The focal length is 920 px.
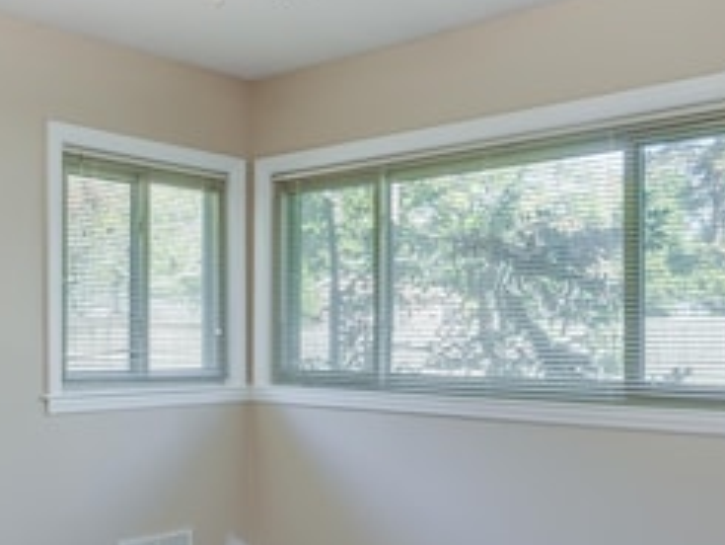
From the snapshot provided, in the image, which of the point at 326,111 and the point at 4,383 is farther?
the point at 326,111

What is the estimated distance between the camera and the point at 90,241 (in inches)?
148

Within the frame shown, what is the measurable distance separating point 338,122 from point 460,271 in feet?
2.99

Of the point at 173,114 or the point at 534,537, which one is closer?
the point at 534,537

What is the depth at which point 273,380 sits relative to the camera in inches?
172

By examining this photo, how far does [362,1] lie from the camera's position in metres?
3.47

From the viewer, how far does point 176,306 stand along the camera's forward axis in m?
4.14

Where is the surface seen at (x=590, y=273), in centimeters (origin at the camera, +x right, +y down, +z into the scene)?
(81, 2, 349)

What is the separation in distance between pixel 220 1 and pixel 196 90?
906 mm

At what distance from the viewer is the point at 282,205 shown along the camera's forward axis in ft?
14.6

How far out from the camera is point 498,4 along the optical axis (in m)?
3.56

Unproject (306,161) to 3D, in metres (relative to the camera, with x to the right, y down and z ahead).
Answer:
(-0.28, -0.51, 4.30)

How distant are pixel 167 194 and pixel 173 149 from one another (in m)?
0.20

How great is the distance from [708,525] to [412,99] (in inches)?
78.4

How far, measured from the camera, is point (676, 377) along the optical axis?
10.8ft

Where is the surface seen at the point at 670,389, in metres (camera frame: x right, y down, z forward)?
(1.03, 0.41, 3.29)

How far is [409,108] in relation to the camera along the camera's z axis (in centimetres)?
396

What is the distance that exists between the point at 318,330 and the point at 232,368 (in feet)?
1.50

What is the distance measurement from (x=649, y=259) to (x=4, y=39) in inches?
99.1

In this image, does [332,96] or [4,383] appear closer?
[4,383]

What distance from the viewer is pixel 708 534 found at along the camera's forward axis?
313 centimetres
